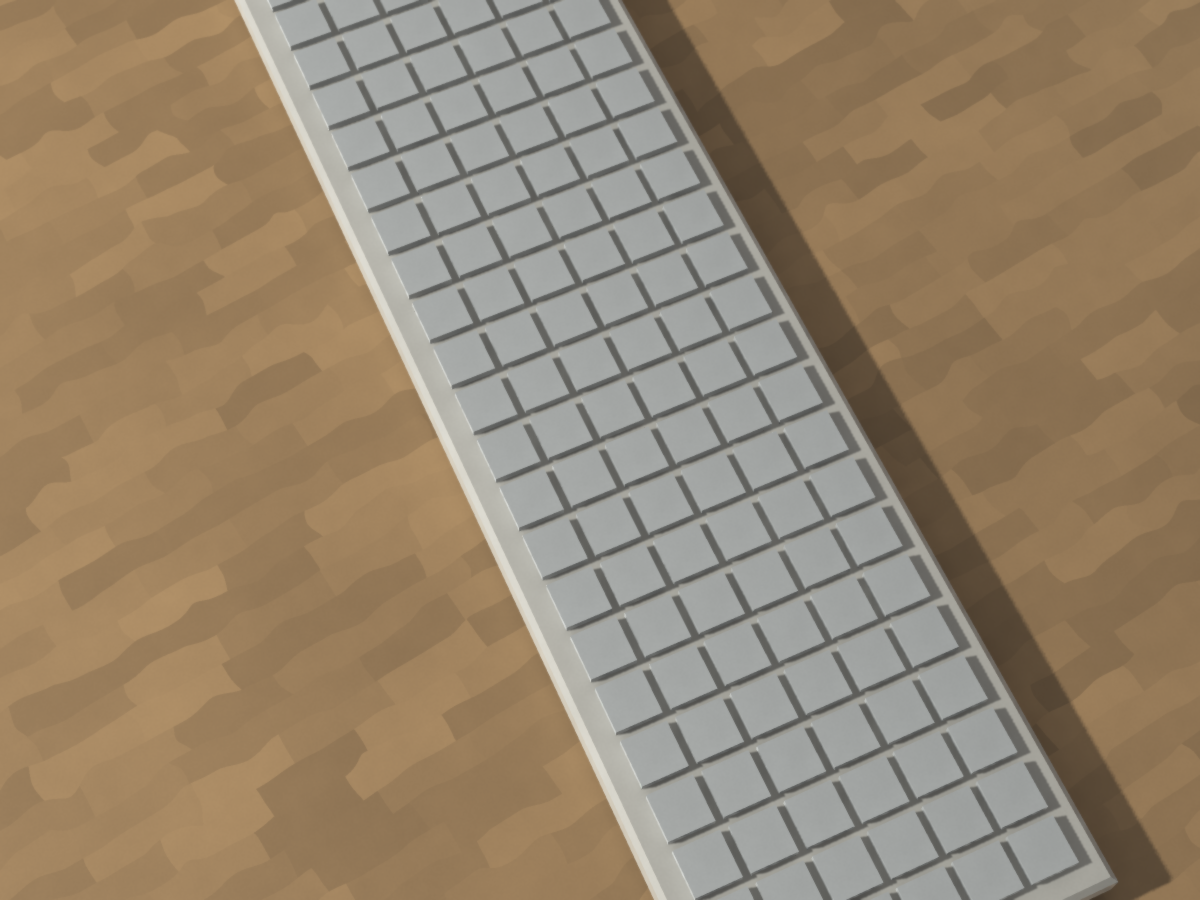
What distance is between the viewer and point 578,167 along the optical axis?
2.429ft

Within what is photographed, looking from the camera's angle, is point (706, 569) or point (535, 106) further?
point (535, 106)

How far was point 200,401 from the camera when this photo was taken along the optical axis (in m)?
0.715

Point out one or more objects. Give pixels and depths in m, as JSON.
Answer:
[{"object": "keyboard", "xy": [667, 464], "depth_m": 0.687}]

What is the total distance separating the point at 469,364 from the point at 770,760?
0.553 ft

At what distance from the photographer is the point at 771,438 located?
692mm

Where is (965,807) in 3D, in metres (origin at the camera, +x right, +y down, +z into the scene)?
(0.112, 0.110, 0.639)

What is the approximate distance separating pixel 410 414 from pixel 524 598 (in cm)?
8.4

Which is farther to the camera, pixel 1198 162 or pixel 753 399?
pixel 1198 162

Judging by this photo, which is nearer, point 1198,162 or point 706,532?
point 706,532

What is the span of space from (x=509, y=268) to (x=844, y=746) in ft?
0.667

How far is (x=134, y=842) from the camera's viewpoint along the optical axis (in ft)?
2.131

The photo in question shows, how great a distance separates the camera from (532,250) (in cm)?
72.4

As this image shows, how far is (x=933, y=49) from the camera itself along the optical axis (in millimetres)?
780

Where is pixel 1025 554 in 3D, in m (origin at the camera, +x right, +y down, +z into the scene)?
(0.142, 0.035, 0.693)

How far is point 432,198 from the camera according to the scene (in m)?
0.731

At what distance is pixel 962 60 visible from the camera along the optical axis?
77.8cm

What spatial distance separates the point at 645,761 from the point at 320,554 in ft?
0.433
